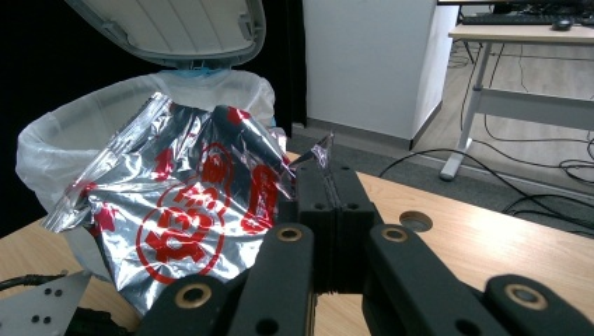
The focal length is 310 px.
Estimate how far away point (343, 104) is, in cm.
196.8
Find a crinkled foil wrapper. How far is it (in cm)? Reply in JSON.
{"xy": [174, 198], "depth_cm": 13.9}
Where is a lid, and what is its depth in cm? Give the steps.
Location: (184, 34)
Edge pixels: (104, 34), (264, 34)
Size in the image = 264 - 104 = 160 px
Real size ≈ 17.7 cm
Depth = focal length × real size / size in the image = 310 × 17.7 / 160 = 34.3 cm
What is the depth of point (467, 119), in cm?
169.6
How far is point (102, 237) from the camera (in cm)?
11.8
